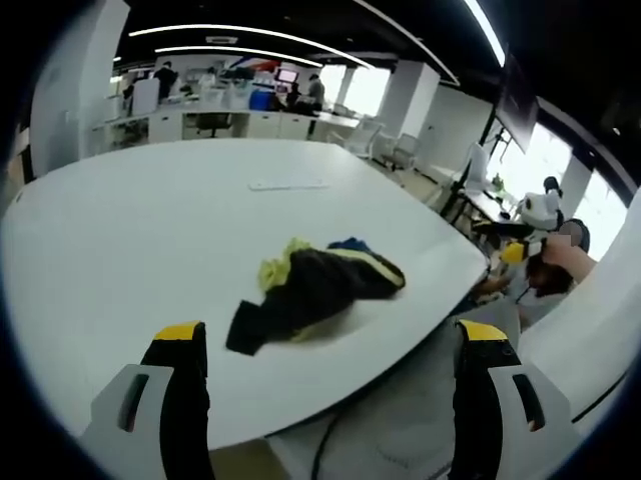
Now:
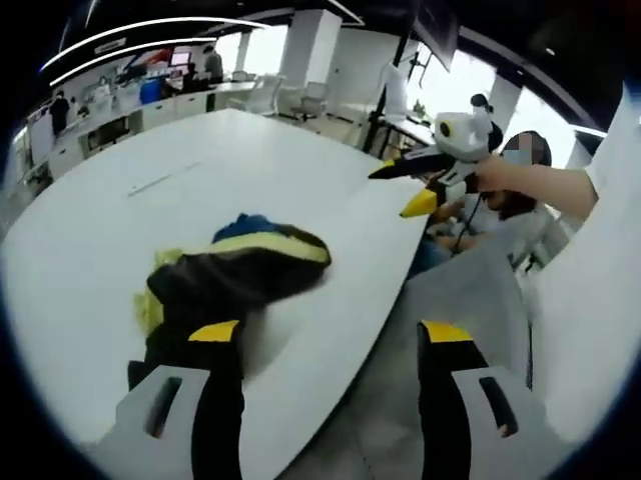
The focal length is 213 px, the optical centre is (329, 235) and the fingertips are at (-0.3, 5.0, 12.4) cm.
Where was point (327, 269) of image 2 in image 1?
[400, 290]
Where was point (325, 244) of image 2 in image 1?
[402, 274]
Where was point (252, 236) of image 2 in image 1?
[359, 253]
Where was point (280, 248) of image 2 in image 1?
[376, 266]
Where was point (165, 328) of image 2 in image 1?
[286, 288]
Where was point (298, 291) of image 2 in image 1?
[378, 298]
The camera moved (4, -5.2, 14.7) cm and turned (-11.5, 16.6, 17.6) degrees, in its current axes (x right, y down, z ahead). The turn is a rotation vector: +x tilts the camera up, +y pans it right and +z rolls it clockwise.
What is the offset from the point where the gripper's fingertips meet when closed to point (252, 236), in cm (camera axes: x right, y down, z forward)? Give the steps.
In image 1: (359, 253)
Lens distortion: too large to triangulate
Estimated depth ≈ 27.8 cm
Right of the camera ≈ -10.4 cm
Down from the camera ≈ 0.2 cm
From the fingertips = (right, down, depth) − fingertips = (-10.4, 0.2, 27.8) − (-0.3, 5.0, 12.4) = (-10.1, -4.8, 15.4) cm
Would closing now pinch that exact spot? no
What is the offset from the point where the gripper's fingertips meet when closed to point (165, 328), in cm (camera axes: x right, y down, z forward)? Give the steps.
In image 1: (286, 288)
Lens distortion: too large to triangulate
Estimated depth ≈ 16.1 cm
Right of the camera ≈ -17.5 cm
Down from the camera ≈ 10.0 cm
From the fingertips = (right, down, depth) − fingertips = (-17.5, 10.0, 16.1) − (-0.3, 5.0, 12.4) = (-17.2, 5.0, 3.7) cm
Would closing now pinch that exact spot? no
